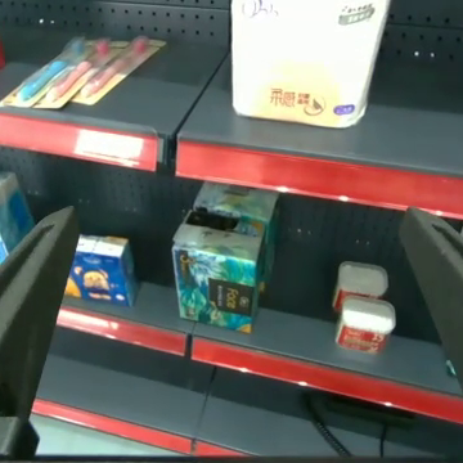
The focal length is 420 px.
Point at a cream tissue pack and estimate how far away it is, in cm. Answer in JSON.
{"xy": [304, 43], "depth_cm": 44.0}
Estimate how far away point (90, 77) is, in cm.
56.6
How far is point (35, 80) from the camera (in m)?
0.55
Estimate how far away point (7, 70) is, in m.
0.60
